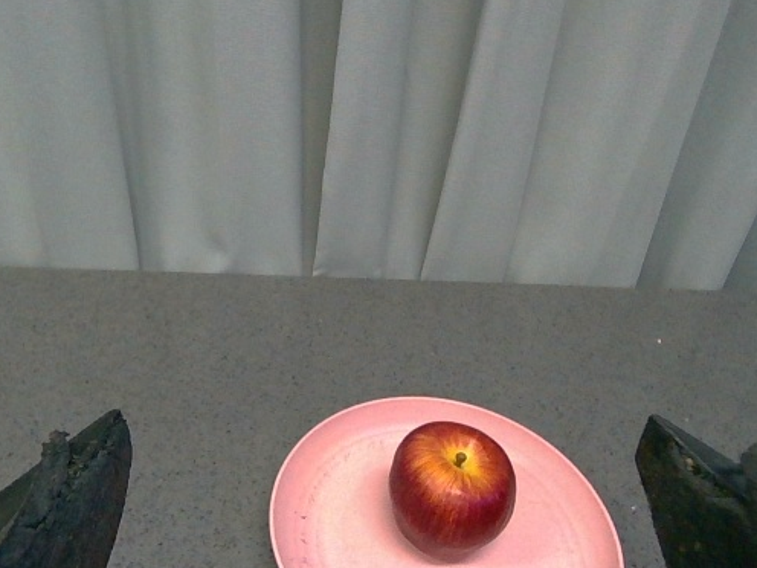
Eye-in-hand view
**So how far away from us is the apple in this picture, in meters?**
0.363

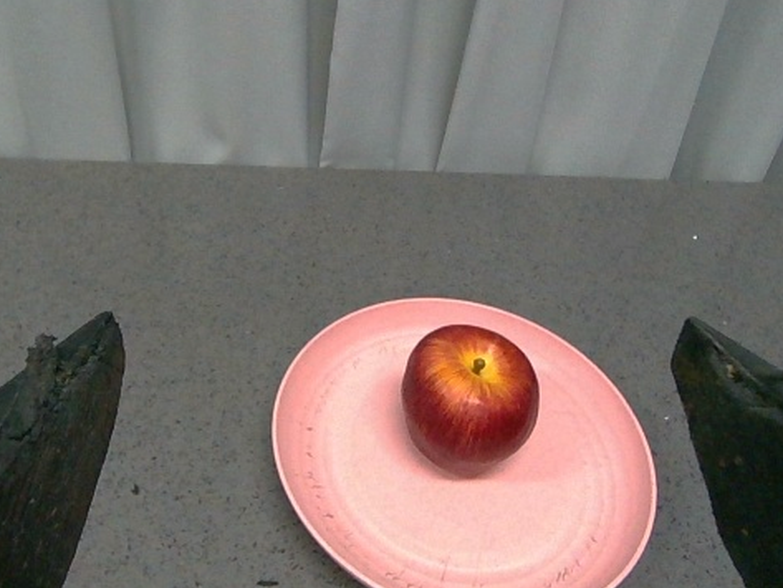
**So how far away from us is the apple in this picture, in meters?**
0.364

